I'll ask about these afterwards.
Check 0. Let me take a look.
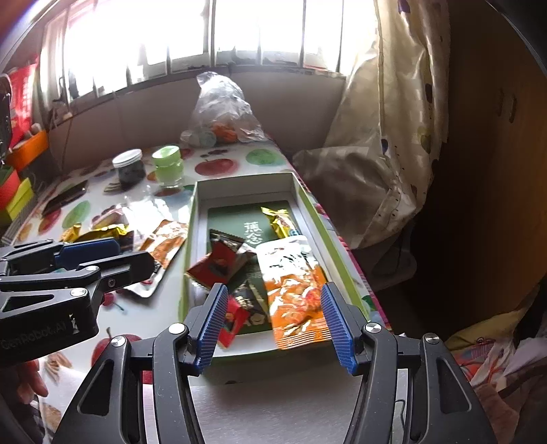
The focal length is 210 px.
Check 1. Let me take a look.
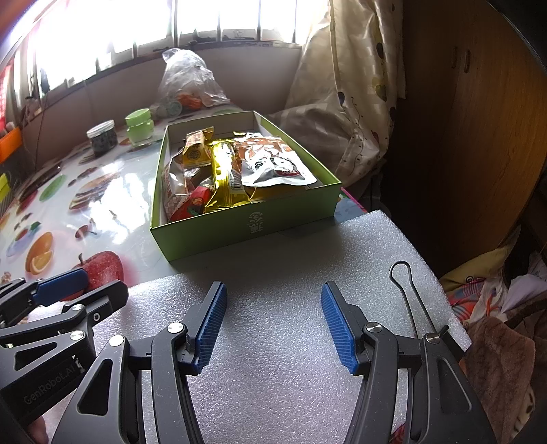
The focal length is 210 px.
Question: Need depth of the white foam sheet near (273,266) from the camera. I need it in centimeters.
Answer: 14.1

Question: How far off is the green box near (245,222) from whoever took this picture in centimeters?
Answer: 14.9

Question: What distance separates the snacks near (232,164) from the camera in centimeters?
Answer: 17.5

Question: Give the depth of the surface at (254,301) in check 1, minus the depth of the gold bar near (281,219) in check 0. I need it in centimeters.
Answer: -12.4

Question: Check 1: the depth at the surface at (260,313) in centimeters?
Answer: 11.8

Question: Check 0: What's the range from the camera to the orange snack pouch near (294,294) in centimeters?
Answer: 15.7

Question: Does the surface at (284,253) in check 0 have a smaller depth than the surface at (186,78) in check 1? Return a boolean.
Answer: true

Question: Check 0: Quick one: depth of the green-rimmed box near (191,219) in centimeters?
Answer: 23.6

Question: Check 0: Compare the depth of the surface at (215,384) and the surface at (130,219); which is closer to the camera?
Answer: surface at (215,384)

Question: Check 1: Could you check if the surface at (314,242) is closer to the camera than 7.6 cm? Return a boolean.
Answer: false

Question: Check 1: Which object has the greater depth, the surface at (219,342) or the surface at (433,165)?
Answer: surface at (433,165)

